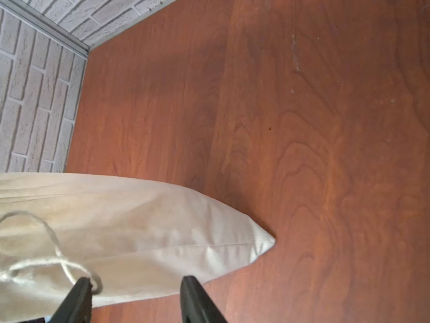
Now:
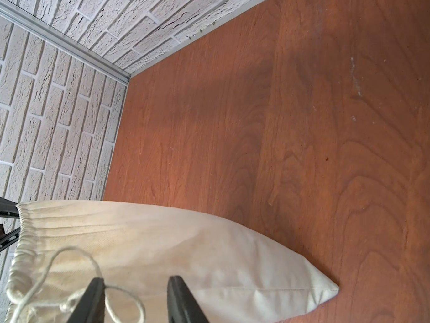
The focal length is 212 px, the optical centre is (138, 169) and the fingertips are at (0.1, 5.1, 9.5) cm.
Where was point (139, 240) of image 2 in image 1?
[96, 204]
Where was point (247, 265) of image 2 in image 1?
[200, 225]
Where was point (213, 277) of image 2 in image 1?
[170, 237]
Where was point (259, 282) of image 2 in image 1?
[211, 239]
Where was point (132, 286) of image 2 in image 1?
[88, 248]
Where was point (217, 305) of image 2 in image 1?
[173, 263]
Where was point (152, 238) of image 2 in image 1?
[110, 202]
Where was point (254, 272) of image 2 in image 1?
[206, 231]
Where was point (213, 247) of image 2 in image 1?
[170, 210]
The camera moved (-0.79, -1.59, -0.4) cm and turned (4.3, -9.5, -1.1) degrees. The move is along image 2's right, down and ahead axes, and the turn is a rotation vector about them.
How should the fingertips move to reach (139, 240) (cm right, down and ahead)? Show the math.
Same point in image 1: (96, 204)
Lens distortion: small, but non-square pixels can throw off triangulation
Depth by eye ≈ 16.5 cm
Right of the camera ≈ 0.1 cm
Down from the camera ≈ 5.2 cm
From the fingertips = (right, down, depth) − fingertips = (0.1, 5.2, 16.5) − (0.1, 5.1, 9.5) = (0.0, 0.1, 7.0) cm
Would closing now pinch that exact spot? no
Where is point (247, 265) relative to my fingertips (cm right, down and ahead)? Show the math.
Same point in image 1: (200, 225)
Lens distortion: small, but non-square pixels can throw off triangulation
Depth by eye ≈ 19.6 cm
Right of the camera ≈ 10.2 cm
Down from the camera ≈ 8.4 cm
From the fingertips = (right, down, depth) − fingertips = (10.2, 8.4, 19.6) − (0.1, 5.1, 9.5) = (10.1, 3.3, 10.1) cm
Would closing now pinch that exact spot? no
